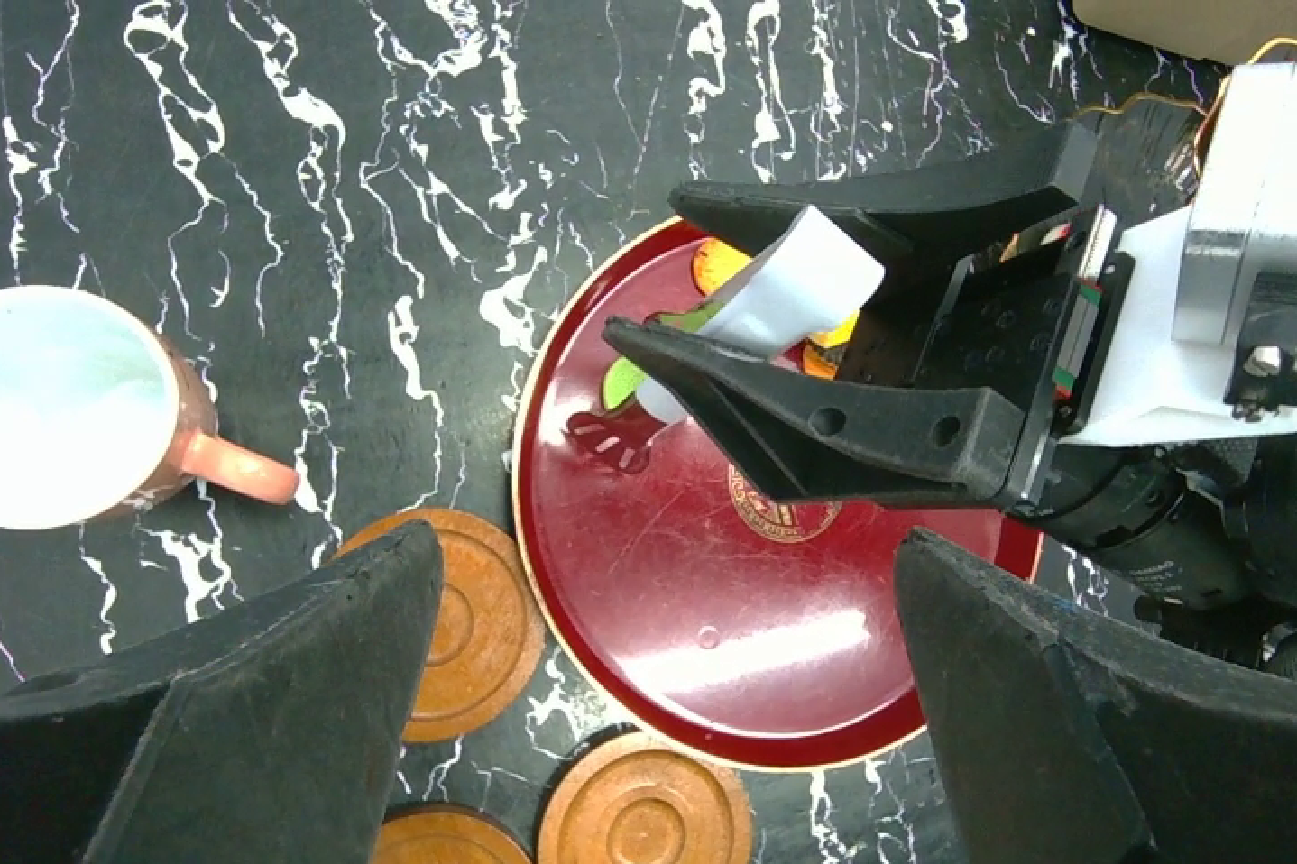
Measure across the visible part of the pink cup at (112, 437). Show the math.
Actual size ≈ 7.3 cm
Edges: (112, 303), (112, 514)
Size in pixels = 514 - 303 = 211 px
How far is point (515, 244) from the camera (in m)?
0.41
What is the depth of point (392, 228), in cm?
39.2
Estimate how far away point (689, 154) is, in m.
0.44
